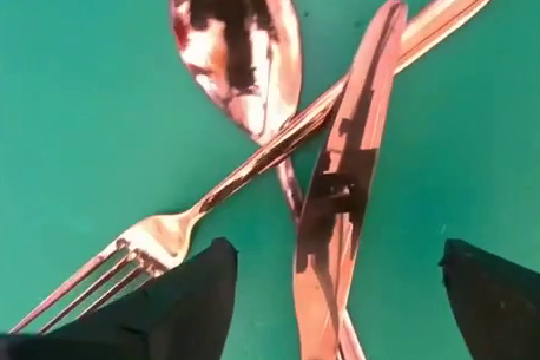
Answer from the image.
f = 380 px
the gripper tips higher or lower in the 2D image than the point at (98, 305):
Higher.
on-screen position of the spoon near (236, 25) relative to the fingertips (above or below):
Above.
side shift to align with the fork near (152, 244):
6 centimetres to the left.
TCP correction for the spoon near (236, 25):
3 centimetres to the left and 6 centimetres up.
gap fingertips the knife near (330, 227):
1 centimetre.
